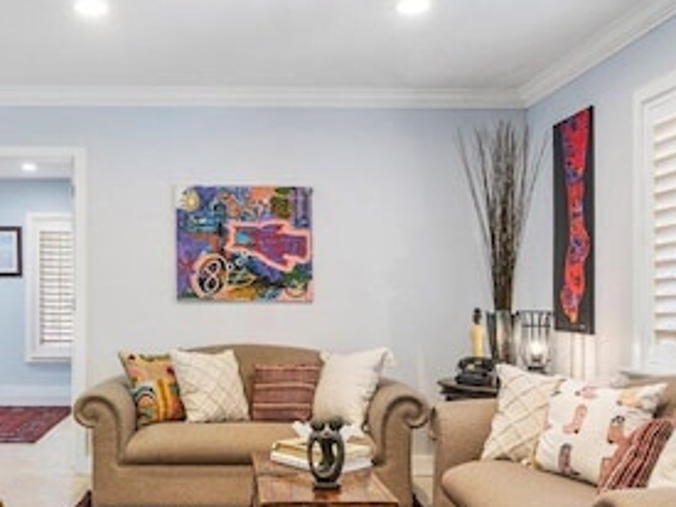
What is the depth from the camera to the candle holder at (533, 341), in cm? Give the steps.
Edge pixels: (534, 309), (534, 371)
Actual size parallel to the image plane: about 33.7 cm
Apparent size = 371 - 309 = 62 px
Focal length: about 730 px
Distance from the camera = focal length * actual size / apparent size = 730 * 33.7 / 62 = 396.8 cm
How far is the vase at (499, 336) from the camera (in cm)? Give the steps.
Edge pixels: (500, 309), (501, 363)
Actual size parallel to the image plane: about 30.9 cm
Apparent size = sqrt((501 - 500)^2 + (363 - 309)^2) = 54 px
Distance from the camera = focal length * actual size / apparent size = 730 * 30.9 / 54 = 417.7 cm
